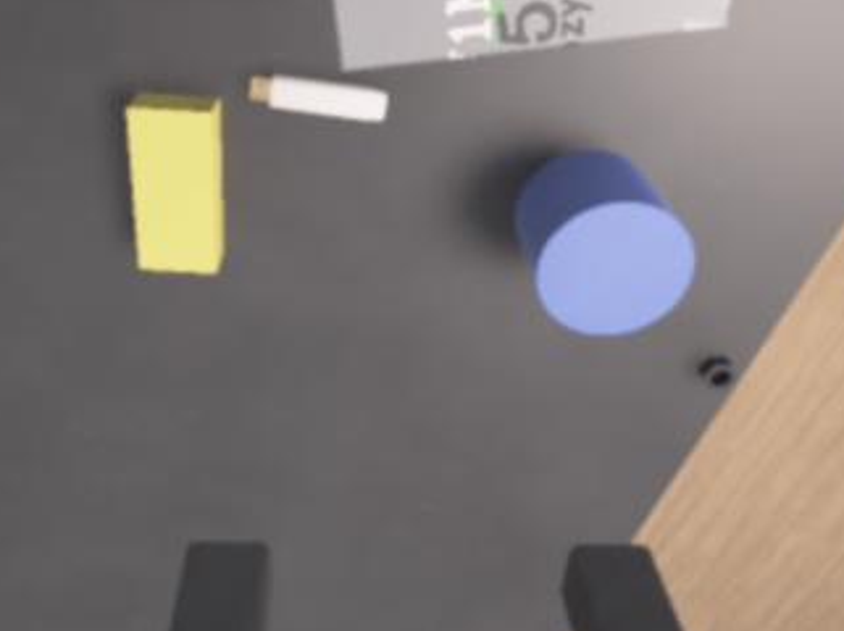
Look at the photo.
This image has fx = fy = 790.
left or right of the gripper, the plug?
Left.
Please report the distance between the fingertips and the nut.
27.4 cm.
Does the block @ (x=177, y=180) lie on the left-hand or right-hand side of the gripper?
Left.
Work out how far the gripper fingertips are from the cylinder.
17.6 cm.
How far away from the fingertips is pixel (x=361, y=122)?
19.8 cm.
How much further along its pointing direction must the tool tip go to reach the level of the block @ (x=177, y=180)?
18.4 cm.
